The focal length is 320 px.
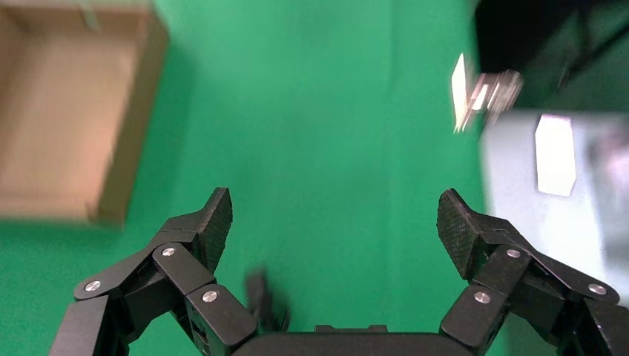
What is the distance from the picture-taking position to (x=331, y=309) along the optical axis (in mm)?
304

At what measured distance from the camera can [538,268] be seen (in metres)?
0.104

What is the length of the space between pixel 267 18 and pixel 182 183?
0.221 meters

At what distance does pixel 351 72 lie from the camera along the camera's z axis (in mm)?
370

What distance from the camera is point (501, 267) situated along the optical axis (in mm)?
98

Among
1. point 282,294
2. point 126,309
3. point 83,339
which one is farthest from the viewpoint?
point 282,294

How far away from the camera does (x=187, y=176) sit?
337mm

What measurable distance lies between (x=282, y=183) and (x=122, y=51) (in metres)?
0.249

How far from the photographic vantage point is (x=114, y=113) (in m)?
0.354

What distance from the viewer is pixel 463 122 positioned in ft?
1.167

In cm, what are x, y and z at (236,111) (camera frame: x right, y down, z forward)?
(-8.7, -7.8, 35.7)

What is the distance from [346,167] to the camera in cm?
34.1

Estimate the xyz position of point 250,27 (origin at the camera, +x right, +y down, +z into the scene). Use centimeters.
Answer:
(-7.8, -18.5, 38.4)

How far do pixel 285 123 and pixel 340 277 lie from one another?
0.172 meters

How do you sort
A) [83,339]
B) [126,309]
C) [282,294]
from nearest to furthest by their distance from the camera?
[83,339]
[126,309]
[282,294]

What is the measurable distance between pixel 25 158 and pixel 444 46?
484 mm

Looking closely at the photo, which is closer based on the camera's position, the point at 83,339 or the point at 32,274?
the point at 83,339

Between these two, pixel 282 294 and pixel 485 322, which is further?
pixel 282 294

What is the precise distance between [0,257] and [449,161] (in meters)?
0.466

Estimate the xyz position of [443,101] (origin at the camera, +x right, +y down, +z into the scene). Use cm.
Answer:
(14.4, -9.0, 36.2)

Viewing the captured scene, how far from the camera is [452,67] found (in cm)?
37.4

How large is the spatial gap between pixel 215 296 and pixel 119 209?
0.284 m

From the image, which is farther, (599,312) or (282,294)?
(282,294)
